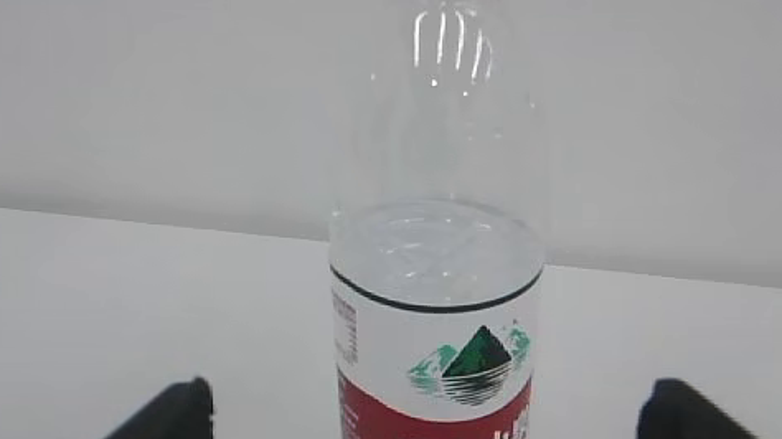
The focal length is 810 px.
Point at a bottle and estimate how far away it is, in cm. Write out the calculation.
Pixel: (436, 251)
Endpoints: (331, 239), (544, 251)
Size in the image = sqrt((544 - 331)^2 + (251 - 239)^2) = 213 px
True size ≈ 6.1 cm
Distance from the camera = focal length * true size / size in the image = 810 * 6.1 / 213 = 23.2 cm
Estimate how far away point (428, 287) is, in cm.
21.6
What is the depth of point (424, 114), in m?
0.20
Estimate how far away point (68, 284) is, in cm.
46.3
